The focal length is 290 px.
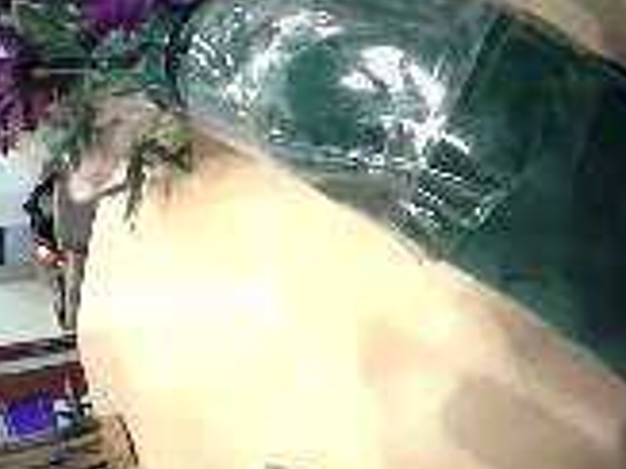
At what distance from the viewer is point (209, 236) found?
0.180 m

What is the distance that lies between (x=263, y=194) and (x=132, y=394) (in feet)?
1.107

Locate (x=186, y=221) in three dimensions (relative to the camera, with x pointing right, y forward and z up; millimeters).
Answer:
(-91, 201, 12)

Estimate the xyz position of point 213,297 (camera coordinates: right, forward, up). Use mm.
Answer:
(-63, 174, -39)

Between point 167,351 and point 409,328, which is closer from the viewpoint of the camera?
point 409,328

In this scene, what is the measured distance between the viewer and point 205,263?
181 millimetres

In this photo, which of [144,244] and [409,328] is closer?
[409,328]

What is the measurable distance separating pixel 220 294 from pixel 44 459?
1.371 ft

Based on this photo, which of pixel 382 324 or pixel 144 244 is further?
pixel 144 244

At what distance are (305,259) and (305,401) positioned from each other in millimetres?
67

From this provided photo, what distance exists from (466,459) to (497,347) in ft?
0.138

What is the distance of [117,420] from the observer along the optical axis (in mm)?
337

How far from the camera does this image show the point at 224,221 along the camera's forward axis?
170 millimetres

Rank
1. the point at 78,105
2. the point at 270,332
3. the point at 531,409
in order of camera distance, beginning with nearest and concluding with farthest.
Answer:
the point at 531,409
the point at 78,105
the point at 270,332

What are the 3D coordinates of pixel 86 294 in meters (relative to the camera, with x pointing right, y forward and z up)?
(-0.461, 0.482, -0.105)

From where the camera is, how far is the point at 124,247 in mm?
300

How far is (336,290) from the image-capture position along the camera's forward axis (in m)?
0.117

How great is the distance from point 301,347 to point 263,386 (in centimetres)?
4.0

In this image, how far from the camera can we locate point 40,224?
240.1cm

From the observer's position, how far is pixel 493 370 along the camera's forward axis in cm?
7.7

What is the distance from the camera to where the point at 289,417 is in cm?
12.7

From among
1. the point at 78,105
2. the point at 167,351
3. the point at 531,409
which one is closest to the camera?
the point at 531,409

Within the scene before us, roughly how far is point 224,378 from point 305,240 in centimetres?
10.8
